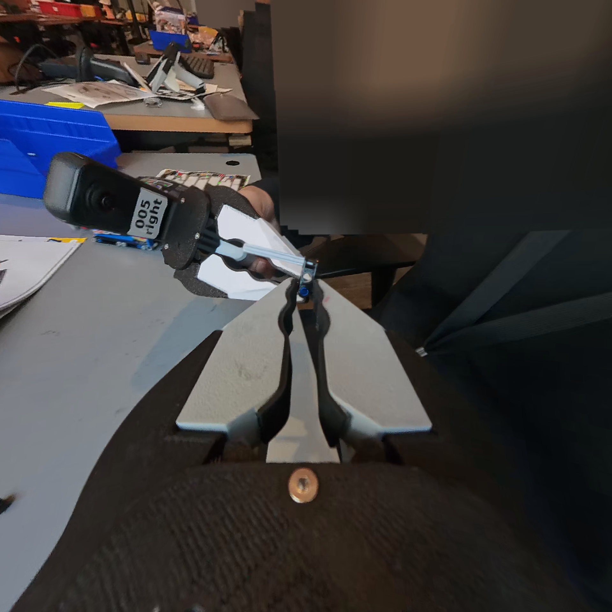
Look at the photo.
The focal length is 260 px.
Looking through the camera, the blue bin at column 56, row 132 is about 22 in away.
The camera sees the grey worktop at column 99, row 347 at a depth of 11 in.
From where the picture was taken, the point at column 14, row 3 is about 96 in away.
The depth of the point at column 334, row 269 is 17 in.
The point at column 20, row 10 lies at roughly 98 in from the camera.
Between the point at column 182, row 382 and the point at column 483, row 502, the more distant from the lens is the point at column 182, row 382.
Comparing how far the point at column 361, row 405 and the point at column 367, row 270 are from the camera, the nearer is the point at column 361, row 405.
